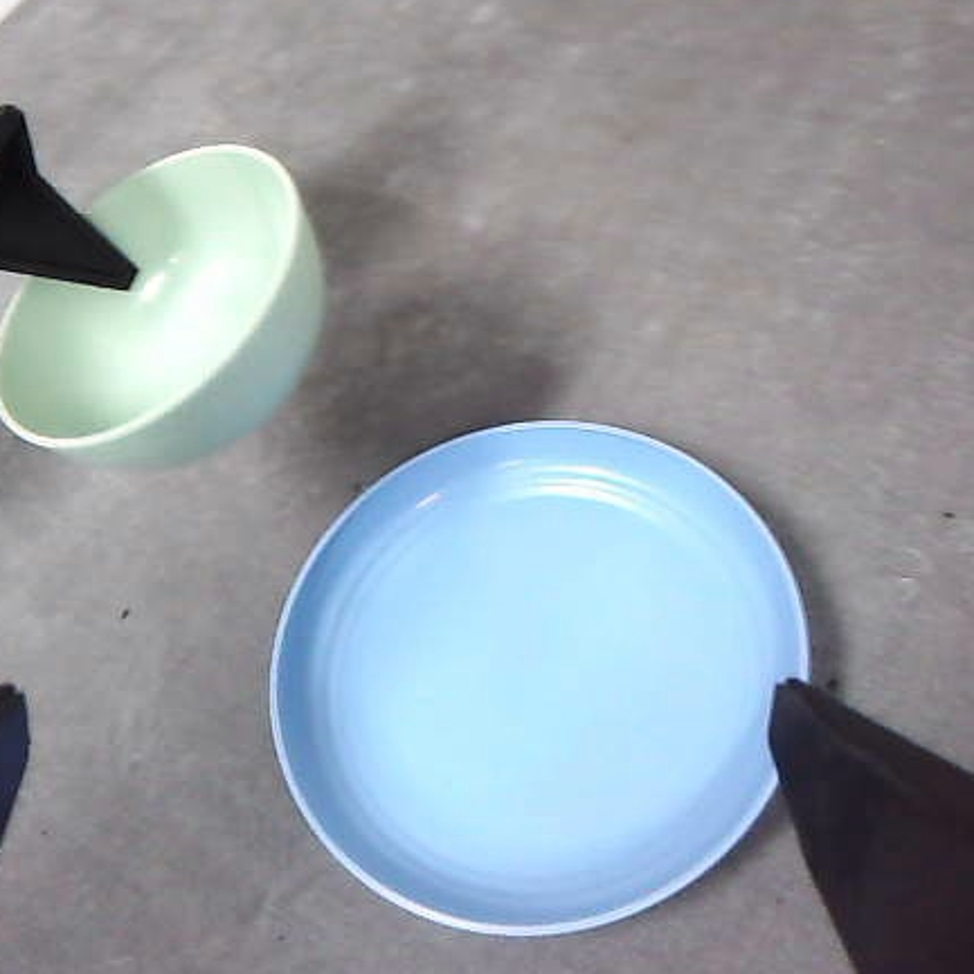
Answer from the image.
The blue plate located at 538,642 - right of the hand or not?
Answer:
yes
Where along the depth axis is the blue plate located at 538,642, counting from the camera? I need it in cm.
Answer:
39.8
